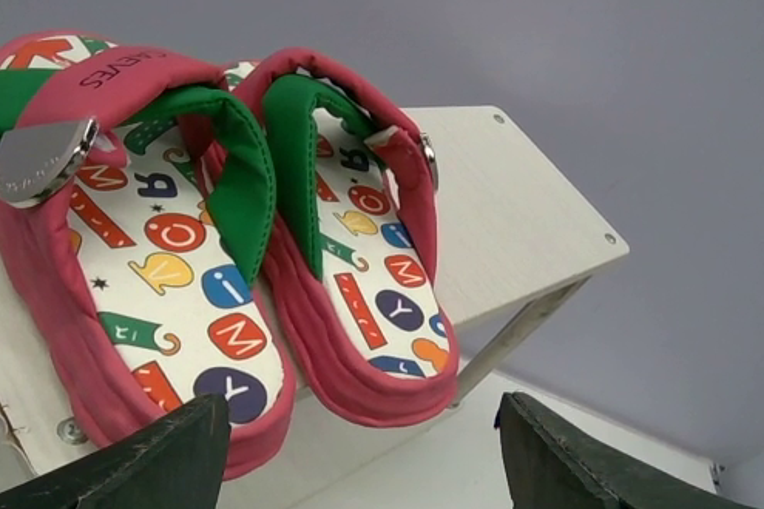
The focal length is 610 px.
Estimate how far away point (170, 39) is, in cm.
60.0
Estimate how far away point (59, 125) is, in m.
0.211
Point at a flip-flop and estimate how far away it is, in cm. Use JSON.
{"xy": [82, 130], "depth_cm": 20.4}
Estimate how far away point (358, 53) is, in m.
0.591
